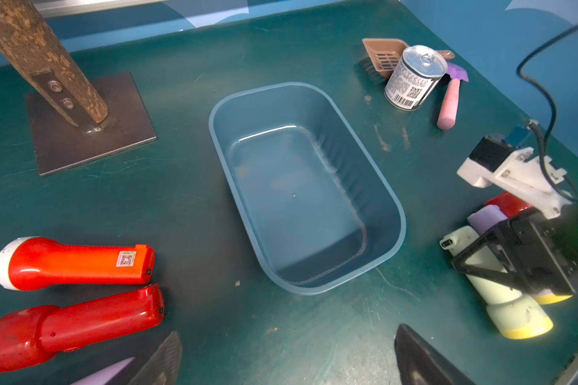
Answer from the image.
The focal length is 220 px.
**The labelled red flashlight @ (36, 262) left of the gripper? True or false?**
True.

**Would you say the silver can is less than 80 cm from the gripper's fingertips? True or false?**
True.

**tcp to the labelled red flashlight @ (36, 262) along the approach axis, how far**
Still 8.6 cm.

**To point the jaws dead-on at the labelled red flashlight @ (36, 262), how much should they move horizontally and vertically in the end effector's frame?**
It's 22.2 cm to the left and 4.1 cm down in the gripper's frame.

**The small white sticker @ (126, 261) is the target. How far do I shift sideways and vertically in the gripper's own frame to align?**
The in-plane displacement from the gripper axis to the small white sticker @ (126, 261) amounts to 15.5 cm to the left and 5.3 cm down.

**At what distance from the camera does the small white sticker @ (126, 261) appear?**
It's 20.9 cm away.

